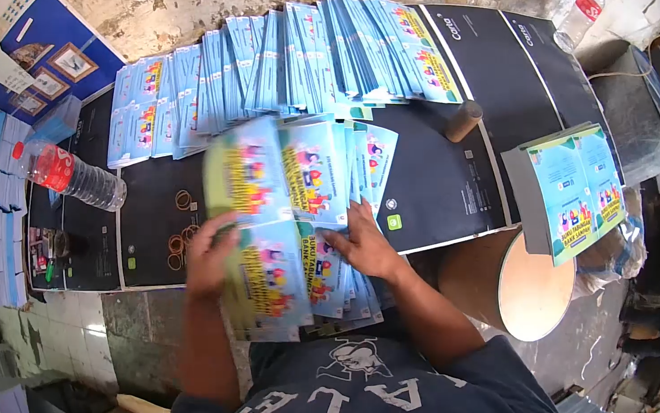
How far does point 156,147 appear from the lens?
515 millimetres

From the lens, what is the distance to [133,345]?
47.49 inches

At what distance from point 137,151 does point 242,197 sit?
13.94 inches

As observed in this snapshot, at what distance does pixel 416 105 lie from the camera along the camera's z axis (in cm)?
53.0

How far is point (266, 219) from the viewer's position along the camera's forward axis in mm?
377

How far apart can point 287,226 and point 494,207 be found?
1.322ft

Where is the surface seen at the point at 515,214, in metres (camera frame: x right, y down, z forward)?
(0.386, 0.017, 0.476)

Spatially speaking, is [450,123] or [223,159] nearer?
[223,159]

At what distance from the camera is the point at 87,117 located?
0.579 m

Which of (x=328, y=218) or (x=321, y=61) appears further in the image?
(x=321, y=61)

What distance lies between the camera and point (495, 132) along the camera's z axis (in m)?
0.502

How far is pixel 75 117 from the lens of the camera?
0.559 m

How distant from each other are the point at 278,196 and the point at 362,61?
0.333m

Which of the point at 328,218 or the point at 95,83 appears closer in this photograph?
the point at 328,218

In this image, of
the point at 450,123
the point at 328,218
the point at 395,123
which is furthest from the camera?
the point at 395,123

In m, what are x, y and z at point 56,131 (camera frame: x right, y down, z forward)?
(-0.830, -0.237, 0.503)

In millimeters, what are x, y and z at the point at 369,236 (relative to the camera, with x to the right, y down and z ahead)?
(58, 43, 398)

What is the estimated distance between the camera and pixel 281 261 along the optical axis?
0.374 metres

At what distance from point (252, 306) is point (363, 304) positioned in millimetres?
178

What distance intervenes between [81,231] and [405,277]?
31.06 inches

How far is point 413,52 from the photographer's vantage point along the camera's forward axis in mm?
513

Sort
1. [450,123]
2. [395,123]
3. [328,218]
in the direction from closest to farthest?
[328,218]
[450,123]
[395,123]

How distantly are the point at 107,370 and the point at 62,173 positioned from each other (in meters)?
1.805
